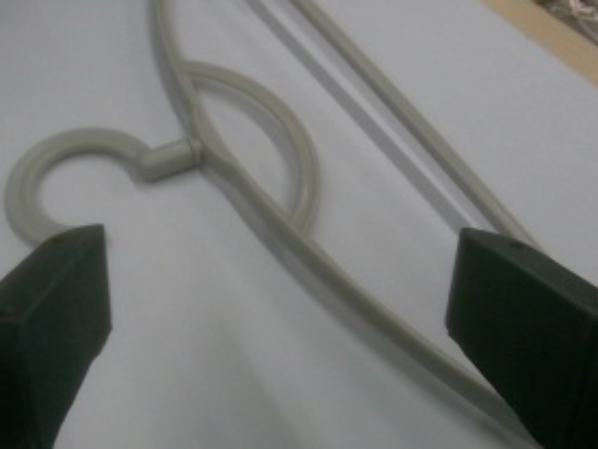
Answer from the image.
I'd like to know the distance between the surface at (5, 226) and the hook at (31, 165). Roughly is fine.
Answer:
0.03 m
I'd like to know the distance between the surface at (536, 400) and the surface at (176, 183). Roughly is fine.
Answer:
0.16 m
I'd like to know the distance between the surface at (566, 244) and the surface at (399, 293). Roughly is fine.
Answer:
0.09 m
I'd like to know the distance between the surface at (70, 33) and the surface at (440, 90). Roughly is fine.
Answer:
0.22 m
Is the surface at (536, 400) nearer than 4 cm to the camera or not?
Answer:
nope
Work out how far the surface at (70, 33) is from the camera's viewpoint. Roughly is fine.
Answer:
0.25 m
